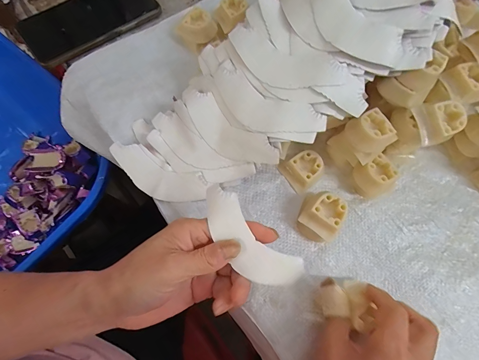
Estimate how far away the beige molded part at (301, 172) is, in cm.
30.1
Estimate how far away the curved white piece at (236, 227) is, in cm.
22.3
